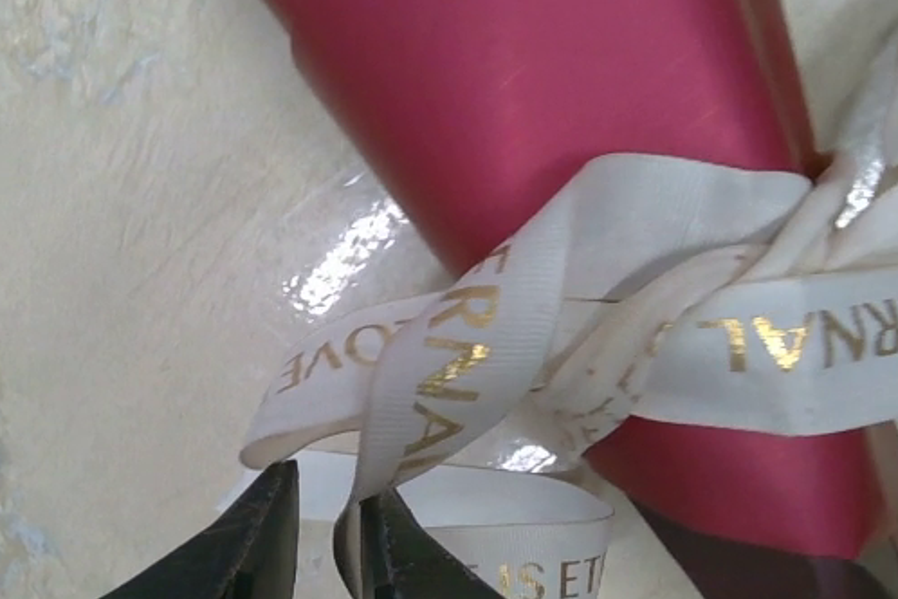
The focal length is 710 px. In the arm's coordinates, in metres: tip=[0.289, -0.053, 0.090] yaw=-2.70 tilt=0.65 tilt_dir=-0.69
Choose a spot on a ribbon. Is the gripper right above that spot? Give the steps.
Ribbon: at (673, 289)
Where the gripper would land: (414, 380)
Gap right in the image ≈ 0.063 m
Gap up in the image ≈ 0.044 m
Image right, in the arm's axes = (cos(yaw), sin(yaw)) = (cos(-2.70), sin(-2.70)) = (-0.904, -0.427)
Image up, in the arm's axes = (-sin(yaw), cos(yaw)) = (0.427, -0.904)
Move = gap right · image right + gap up · image up = 0.063 · (-0.904, -0.427) + 0.044 · (0.427, -0.904) = (-0.038, -0.067) m
New position = tip + move = (0.289, -0.053) + (-0.038, -0.067) = (0.251, -0.120) m
Distance to move = √((-0.038)² + (-0.067)²) = 0.077 m
Lined up (within 0.02 m)? 0.077 ≥ 0.02, so no
